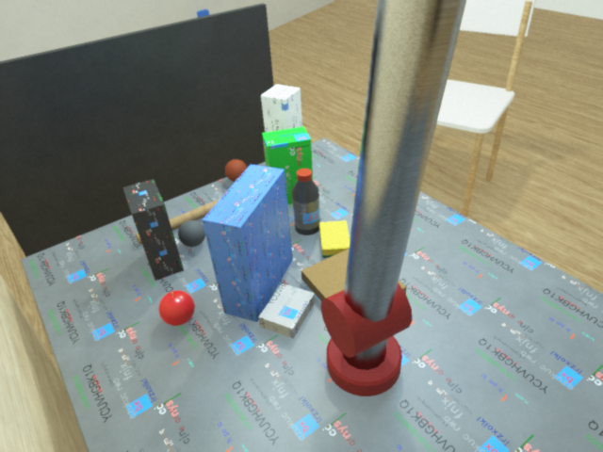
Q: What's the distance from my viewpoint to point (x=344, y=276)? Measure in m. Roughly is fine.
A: 0.85 m
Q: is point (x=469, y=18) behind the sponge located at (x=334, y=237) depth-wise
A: yep
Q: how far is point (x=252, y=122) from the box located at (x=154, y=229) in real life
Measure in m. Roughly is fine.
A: 0.75 m
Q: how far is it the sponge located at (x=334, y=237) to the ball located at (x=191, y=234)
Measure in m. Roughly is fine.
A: 0.29 m
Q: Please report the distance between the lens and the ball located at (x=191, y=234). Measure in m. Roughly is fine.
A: 0.95 m
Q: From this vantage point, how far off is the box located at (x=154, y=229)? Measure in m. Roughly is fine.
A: 0.84 m
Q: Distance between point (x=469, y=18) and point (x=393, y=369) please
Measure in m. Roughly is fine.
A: 1.76 m
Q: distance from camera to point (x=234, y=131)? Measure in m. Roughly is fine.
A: 1.48 m
